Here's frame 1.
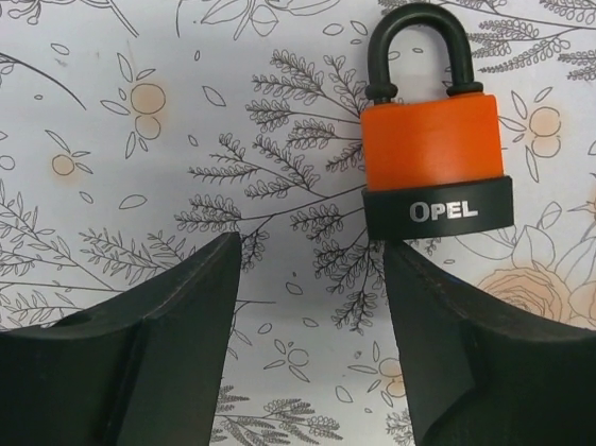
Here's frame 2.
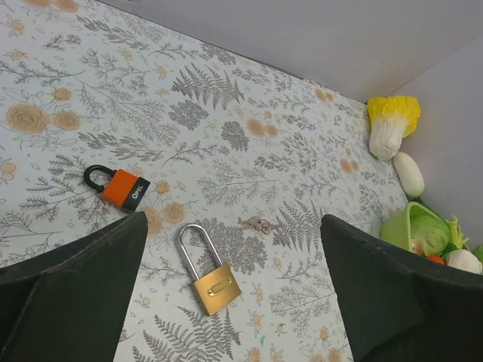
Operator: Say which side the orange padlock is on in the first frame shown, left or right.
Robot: right
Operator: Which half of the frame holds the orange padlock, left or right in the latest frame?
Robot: left
